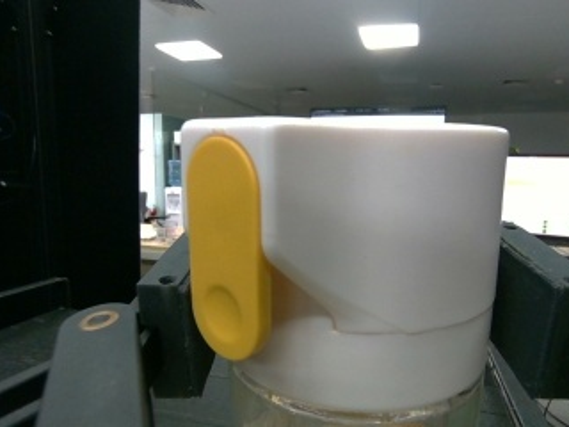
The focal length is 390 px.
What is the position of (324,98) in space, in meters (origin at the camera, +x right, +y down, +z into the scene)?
(0.584, -1.646, 5.521)

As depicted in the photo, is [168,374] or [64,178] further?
[64,178]

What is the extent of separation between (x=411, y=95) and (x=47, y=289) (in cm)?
535.9

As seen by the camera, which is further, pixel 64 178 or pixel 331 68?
pixel 331 68

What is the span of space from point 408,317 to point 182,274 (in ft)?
0.145

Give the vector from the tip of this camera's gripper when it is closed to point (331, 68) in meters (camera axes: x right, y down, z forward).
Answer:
(0.529, -1.671, 4.290)

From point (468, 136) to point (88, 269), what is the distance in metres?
1.475

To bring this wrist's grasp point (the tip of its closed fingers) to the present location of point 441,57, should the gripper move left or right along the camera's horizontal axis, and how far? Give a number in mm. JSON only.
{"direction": "right", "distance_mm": 1624}

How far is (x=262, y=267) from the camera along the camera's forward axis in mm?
62

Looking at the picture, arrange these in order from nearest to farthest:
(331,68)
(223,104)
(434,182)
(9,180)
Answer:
1. (434,182)
2. (9,180)
3. (331,68)
4. (223,104)

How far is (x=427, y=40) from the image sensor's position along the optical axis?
3.559 metres

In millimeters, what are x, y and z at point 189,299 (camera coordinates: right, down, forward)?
(-18, 17, 77)

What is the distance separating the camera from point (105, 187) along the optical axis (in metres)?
1.341

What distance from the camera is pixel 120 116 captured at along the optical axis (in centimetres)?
132.7

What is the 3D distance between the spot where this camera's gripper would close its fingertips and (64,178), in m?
1.424

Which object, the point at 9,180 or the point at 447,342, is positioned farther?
the point at 9,180

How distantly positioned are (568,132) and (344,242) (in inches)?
255.32

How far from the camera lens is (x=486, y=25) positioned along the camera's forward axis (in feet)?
10.503

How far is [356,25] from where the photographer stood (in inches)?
134.16

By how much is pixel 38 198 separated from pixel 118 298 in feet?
1.330

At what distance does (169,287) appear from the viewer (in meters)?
0.075

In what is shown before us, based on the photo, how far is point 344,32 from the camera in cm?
357.2

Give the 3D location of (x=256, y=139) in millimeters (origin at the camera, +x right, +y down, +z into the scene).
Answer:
(-4, -11, 58)

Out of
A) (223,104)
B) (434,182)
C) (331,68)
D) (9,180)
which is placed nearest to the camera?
(434,182)

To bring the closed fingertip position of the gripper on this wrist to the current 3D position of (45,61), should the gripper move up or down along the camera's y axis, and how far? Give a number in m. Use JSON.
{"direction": "up", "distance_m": 0.488}

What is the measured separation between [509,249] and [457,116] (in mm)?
6304

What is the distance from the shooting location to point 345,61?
13.751 ft
